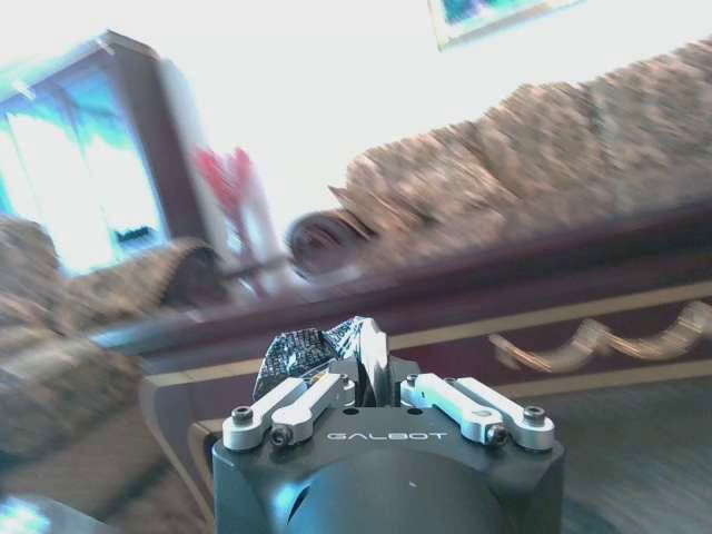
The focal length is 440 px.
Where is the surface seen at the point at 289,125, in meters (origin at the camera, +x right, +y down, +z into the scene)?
(-0.366, -0.884, 2.634)

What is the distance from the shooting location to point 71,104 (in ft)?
8.621

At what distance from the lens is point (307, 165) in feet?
8.676

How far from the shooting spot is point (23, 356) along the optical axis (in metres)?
1.119

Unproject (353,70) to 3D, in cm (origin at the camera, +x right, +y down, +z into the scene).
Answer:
(1.7, -113.9, 246.1)

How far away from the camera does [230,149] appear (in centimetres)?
278.2

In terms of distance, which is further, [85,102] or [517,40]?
[85,102]

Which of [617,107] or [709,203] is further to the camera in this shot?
[617,107]

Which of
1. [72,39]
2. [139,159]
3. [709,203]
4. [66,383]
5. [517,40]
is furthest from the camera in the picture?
[72,39]

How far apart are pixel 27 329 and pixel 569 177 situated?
2.139 meters

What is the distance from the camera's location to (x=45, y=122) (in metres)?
2.727

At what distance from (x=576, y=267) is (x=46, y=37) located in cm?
363.0

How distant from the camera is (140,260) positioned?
145.9 cm

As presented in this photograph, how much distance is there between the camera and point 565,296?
1.616 ft

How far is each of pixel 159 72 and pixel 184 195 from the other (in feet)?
2.701

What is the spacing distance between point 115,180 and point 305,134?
1.216m

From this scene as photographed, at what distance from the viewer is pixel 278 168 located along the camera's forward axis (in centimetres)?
270.5

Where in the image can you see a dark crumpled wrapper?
(306, 352)
